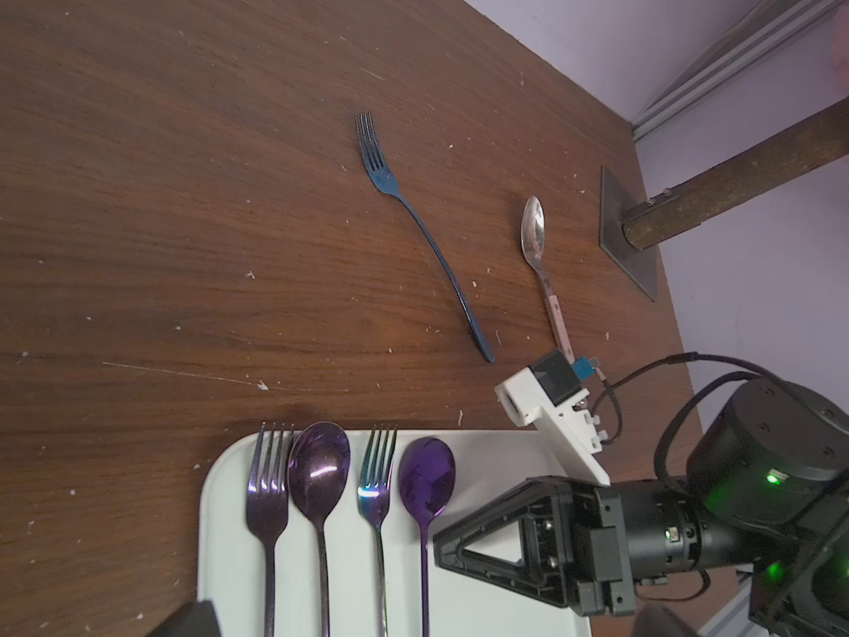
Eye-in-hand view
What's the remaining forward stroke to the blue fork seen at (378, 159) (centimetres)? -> About 36.5 centimeters.
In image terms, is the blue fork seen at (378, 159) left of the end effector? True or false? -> True.
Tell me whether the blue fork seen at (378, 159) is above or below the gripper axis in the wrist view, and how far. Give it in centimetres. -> 6.3 centimeters up.
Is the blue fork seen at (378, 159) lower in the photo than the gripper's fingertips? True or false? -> False.
